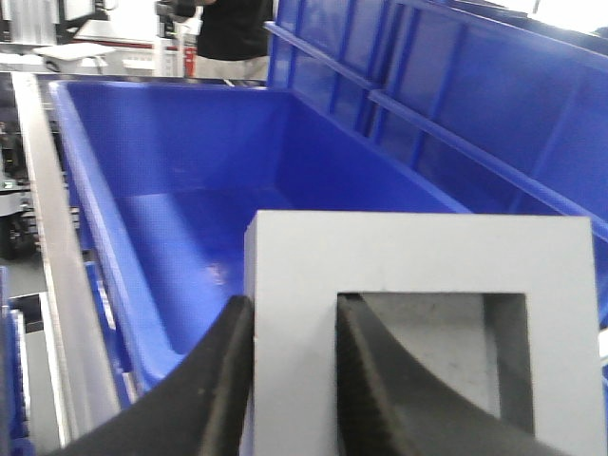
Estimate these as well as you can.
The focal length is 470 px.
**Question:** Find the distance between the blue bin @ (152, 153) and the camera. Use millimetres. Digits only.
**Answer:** 661

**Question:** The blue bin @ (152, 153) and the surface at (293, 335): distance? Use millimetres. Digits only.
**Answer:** 602

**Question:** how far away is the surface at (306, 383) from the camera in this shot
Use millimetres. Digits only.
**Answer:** 100

